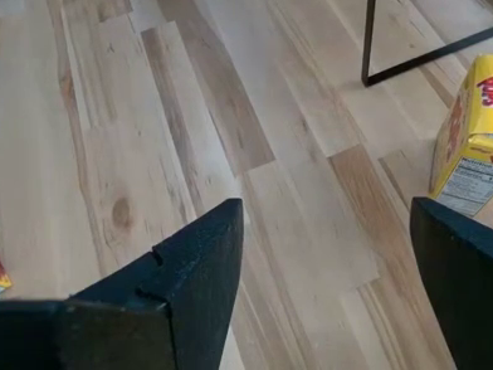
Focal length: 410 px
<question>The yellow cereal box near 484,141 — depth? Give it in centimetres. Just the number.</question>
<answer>25.6</answer>
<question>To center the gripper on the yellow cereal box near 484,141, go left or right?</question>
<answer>right</answer>
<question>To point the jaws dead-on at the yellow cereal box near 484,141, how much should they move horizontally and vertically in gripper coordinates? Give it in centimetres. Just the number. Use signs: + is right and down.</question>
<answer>[10.9, 3.3]</answer>
